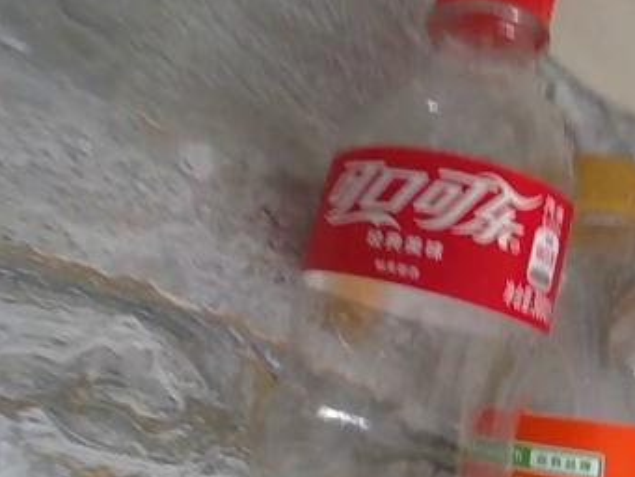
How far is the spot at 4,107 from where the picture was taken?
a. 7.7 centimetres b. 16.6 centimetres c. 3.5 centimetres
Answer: b. 16.6 centimetres
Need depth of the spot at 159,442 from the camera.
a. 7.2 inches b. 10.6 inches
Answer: a. 7.2 inches
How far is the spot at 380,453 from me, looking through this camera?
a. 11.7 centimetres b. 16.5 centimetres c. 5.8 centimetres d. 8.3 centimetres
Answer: b. 16.5 centimetres
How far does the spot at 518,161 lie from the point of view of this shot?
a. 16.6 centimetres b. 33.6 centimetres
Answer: a. 16.6 centimetres
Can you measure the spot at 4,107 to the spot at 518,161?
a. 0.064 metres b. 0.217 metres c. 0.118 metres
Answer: c. 0.118 metres
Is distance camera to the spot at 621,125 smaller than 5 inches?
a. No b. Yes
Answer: a. No
